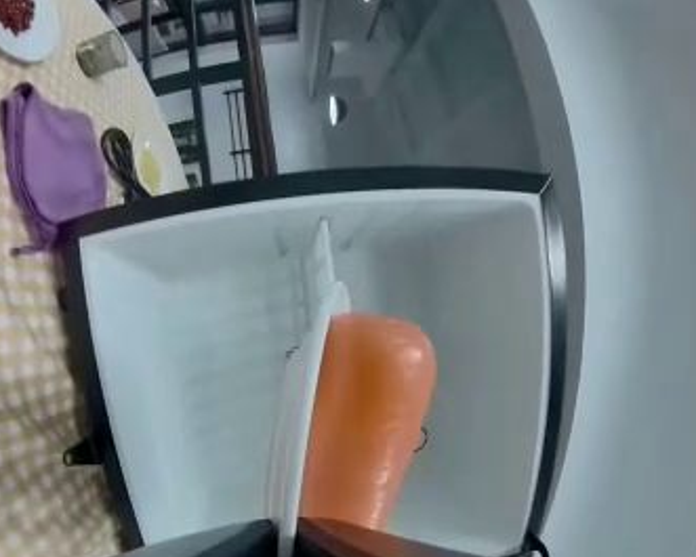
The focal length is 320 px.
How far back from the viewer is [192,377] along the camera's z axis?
15.44 inches

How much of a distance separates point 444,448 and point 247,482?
11.75 inches

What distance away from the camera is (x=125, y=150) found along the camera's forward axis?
376mm

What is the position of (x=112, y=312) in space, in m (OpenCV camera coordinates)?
(-0.211, 0.021, 0.239)

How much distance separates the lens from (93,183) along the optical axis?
27.3cm

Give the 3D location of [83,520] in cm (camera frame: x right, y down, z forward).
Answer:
(-22.1, 19.5, 15.6)

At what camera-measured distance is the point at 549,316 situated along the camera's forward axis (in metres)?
0.27

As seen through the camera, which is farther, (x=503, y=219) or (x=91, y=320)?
(x=503, y=219)

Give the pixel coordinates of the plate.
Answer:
(301, 381)

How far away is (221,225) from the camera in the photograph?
25.7 centimetres

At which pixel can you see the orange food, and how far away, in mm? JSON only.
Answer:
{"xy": [364, 415], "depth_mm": 98}

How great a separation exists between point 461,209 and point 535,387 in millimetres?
176

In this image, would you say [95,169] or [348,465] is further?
[95,169]

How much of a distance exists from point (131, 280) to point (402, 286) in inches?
13.53

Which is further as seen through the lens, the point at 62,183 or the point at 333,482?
the point at 62,183

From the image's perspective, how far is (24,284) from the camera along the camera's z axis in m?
0.17

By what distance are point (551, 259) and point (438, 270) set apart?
0.584 ft

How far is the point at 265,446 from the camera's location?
39.5 cm

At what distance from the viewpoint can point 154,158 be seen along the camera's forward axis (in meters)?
0.51
